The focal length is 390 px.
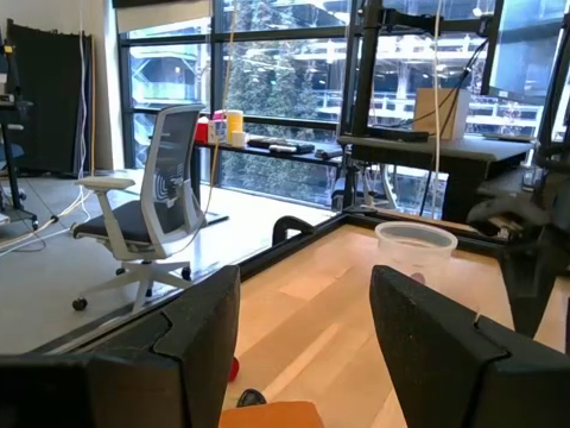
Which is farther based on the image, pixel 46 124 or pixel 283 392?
pixel 46 124

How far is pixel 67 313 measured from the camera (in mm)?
1853

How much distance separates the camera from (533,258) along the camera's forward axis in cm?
32.1

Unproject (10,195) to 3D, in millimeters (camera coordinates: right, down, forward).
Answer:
(-2284, -152, 3090)

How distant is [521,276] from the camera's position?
33.3cm

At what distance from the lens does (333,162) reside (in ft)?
6.653

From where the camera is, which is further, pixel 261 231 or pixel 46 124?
pixel 46 124

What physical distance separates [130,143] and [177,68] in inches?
40.91

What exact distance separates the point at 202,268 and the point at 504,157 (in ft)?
5.973

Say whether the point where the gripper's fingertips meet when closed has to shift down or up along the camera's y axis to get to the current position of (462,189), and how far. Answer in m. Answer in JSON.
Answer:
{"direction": "up", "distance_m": 0.082}

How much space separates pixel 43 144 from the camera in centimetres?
377.9

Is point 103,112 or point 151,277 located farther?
point 103,112

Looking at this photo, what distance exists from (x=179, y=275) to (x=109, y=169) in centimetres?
255.3

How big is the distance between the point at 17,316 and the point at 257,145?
153.5cm

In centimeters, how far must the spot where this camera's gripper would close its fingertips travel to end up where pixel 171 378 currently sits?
6.1

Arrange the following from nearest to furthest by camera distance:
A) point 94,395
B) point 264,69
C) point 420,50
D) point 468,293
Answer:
point 94,395, point 468,293, point 420,50, point 264,69

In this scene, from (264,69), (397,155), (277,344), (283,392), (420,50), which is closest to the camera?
(283,392)

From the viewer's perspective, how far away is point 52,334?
1684 millimetres

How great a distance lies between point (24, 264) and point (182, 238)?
125.5cm

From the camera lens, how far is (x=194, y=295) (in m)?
0.083

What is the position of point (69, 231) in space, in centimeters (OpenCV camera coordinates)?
(-164.9, 13.2, 286.9)

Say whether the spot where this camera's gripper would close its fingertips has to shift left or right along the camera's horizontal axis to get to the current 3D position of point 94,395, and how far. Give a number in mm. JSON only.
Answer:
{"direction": "left", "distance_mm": 24}

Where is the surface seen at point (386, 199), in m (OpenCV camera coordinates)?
(0.598, -0.087, 2.297)

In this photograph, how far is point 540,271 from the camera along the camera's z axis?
315mm

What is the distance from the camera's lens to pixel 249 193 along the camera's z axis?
12.762 ft

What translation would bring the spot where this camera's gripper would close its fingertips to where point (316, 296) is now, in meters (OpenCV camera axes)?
(0.034, 0.089, 0.398)

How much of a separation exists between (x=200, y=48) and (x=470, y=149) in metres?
3.529
